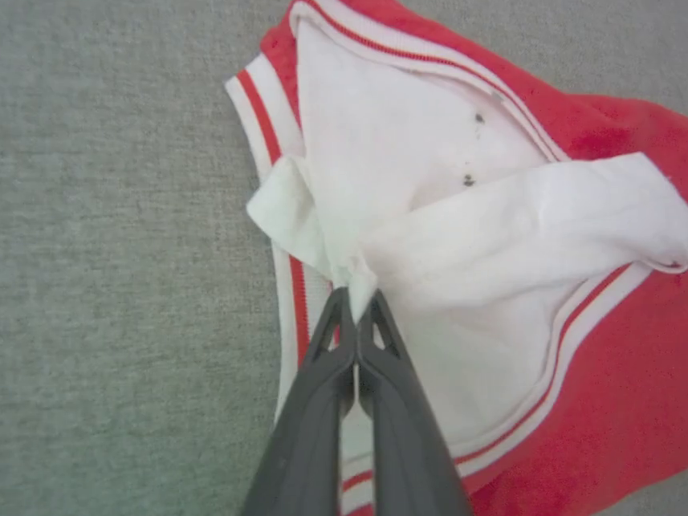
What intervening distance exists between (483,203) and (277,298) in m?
0.066

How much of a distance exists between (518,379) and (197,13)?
0.509ft

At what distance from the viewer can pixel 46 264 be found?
3.97 inches

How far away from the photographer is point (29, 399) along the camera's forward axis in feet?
0.318

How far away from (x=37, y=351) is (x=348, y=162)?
9.1 cm

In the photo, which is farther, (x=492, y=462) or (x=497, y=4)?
(x=497, y=4)

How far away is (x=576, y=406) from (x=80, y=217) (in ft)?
0.540

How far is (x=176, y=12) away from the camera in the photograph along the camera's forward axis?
12.3cm

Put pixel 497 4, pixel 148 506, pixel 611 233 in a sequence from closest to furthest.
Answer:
pixel 148 506, pixel 611 233, pixel 497 4

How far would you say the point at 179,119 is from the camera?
115 millimetres

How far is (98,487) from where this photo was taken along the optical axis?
99mm

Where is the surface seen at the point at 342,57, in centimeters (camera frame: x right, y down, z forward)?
(-0.1, -6.2, 12.0)

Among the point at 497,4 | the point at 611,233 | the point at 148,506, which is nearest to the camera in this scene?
the point at 148,506

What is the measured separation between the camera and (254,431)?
11.0 cm

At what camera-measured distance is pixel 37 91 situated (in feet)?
0.352

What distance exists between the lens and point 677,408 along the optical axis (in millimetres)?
154

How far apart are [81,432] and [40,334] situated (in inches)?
1.01

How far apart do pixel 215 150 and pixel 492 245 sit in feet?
0.281

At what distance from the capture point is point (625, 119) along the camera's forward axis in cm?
15.9

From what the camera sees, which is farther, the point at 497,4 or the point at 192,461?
the point at 497,4

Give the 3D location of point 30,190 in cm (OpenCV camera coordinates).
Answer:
(-7.9, -1.7, 10.2)

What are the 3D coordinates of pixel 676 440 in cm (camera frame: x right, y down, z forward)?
(13.7, 7.6, 15.4)
